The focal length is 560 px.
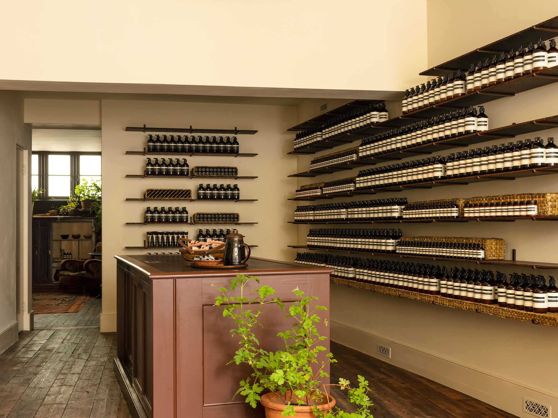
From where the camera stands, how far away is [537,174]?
3615mm

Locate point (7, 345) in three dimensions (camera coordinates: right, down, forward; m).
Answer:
(-2.92, 1.47, 5.95)

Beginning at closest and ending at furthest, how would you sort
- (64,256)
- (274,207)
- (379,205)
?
1. (379,205)
2. (274,207)
3. (64,256)

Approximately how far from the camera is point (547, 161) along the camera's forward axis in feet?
11.0

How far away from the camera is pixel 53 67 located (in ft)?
14.2

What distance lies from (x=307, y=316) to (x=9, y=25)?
10.8ft

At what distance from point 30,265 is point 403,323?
4.97m

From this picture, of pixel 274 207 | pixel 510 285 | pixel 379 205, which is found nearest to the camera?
pixel 510 285

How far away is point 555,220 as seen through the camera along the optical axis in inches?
137

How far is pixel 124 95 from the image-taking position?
703cm

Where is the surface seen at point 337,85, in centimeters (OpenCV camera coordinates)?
(50, -106, 478)

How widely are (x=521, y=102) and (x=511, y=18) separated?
24.2 inches

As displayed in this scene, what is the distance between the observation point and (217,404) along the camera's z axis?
3077 mm

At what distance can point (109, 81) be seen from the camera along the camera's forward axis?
4416 mm

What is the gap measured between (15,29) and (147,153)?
9.74 feet

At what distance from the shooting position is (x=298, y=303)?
324cm

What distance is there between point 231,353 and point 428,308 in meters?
2.41

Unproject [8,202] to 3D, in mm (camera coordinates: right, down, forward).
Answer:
(-2976, -67, 6091)

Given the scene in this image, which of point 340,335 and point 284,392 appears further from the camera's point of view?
point 340,335

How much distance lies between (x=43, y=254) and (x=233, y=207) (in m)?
6.17

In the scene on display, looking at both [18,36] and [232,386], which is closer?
[232,386]

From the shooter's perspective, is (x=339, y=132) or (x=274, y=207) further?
(x=274, y=207)

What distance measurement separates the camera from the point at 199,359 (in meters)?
3.05
